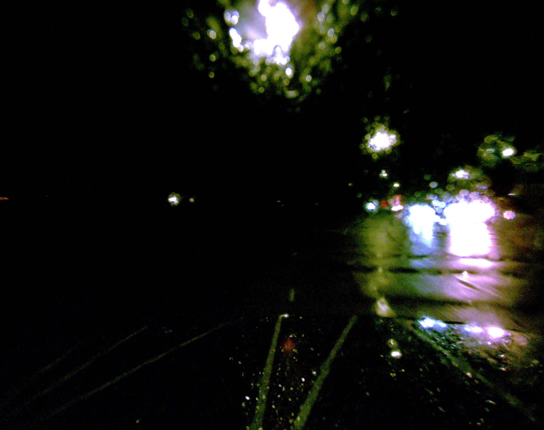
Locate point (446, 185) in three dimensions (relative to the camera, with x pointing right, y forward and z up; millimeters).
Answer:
(59554, 62864, 9109)

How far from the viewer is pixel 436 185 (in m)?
39.8

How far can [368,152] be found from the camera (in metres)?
33.5

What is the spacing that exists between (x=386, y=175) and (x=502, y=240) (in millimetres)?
29201

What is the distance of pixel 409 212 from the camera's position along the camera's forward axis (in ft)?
122

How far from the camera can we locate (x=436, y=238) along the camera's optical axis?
30.3 feet

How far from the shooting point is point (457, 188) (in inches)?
2395

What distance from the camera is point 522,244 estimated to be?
730 centimetres

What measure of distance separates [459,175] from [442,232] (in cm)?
7290

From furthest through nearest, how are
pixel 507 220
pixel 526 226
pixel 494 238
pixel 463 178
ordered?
pixel 463 178
pixel 507 220
pixel 526 226
pixel 494 238

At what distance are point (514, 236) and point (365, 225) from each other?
7.25 metres

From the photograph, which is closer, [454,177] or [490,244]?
[490,244]

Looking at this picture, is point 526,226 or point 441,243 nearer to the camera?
point 441,243

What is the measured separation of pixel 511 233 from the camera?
9.77 m

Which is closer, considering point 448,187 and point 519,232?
point 519,232

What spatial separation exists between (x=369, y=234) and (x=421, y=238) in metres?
2.27

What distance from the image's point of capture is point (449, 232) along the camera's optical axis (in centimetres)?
1073

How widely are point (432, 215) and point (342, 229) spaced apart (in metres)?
21.0

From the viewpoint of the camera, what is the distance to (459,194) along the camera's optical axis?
60.9 metres

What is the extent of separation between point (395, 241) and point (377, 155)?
29276 millimetres

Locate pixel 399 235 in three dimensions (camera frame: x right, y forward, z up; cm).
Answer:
(700, 1014, -100)

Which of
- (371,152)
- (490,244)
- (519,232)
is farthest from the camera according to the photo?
(371,152)

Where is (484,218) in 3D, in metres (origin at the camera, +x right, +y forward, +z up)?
(17.56, 15.24, -0.30)
